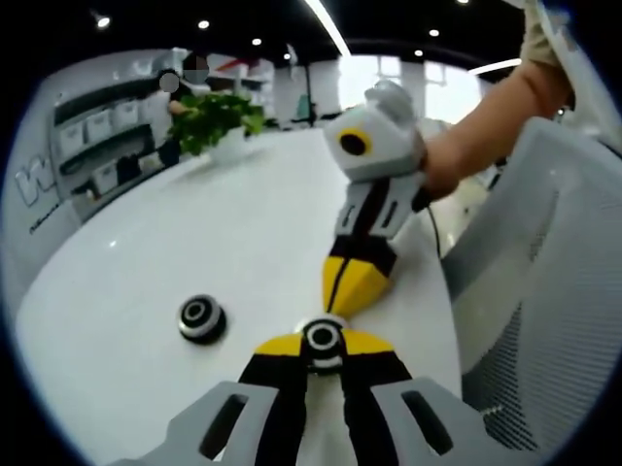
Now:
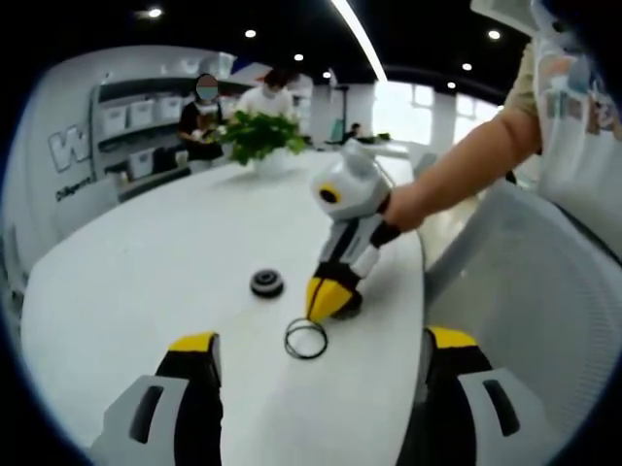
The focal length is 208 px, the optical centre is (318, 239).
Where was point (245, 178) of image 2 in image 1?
[203, 169]
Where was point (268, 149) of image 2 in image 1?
[221, 131]
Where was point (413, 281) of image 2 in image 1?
[429, 277]
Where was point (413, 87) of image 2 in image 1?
[379, 59]
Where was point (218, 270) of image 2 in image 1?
[150, 298]
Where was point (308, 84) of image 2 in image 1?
[269, 68]
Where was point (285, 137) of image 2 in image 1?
[238, 114]
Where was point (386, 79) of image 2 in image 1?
[349, 53]
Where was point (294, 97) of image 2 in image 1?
[256, 82]
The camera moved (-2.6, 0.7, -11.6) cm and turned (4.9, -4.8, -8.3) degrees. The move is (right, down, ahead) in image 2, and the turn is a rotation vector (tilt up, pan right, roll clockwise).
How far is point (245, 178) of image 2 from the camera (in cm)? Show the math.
Match in image 1: (203, 169)
Lens distortion: too large to triangulate
Depth: about 82.7 cm
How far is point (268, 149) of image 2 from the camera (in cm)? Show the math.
Match in image 1: (221, 131)
Lens distortion: too large to triangulate
Depth: about 72.2 cm
